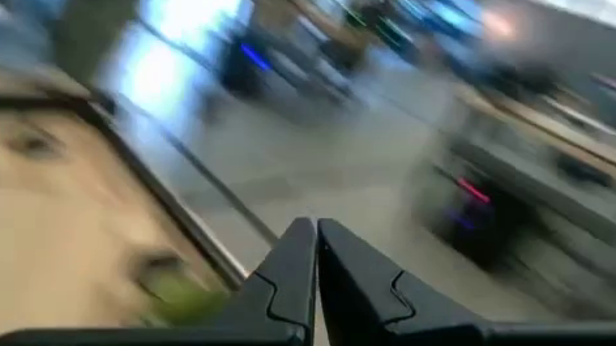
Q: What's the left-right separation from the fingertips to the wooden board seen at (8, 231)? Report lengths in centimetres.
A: left 28.6
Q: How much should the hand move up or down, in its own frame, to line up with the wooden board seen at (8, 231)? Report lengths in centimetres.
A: down 14.9
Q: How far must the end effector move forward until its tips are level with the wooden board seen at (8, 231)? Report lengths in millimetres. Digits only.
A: 278
